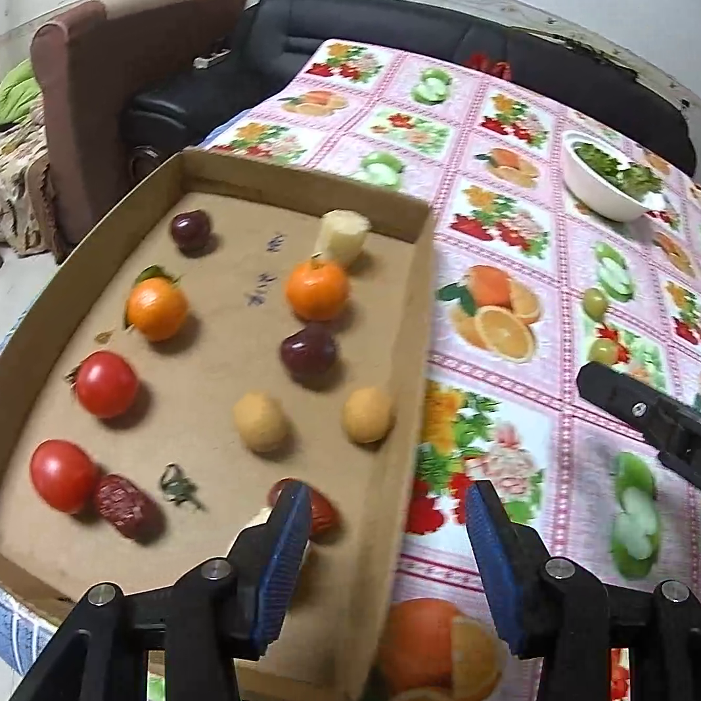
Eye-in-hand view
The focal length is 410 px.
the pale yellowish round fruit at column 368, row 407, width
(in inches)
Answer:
Looks like 0.9 inches.
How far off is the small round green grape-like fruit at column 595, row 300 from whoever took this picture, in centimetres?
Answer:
The depth is 29.1 centimetres.
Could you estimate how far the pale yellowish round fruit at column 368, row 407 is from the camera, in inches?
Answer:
Its depth is about 7.3 inches.
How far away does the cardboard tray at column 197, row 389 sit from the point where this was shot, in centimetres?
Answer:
Maybe 18.9 centimetres.
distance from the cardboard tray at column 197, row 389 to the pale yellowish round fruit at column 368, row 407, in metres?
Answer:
My estimate is 0.088 metres.
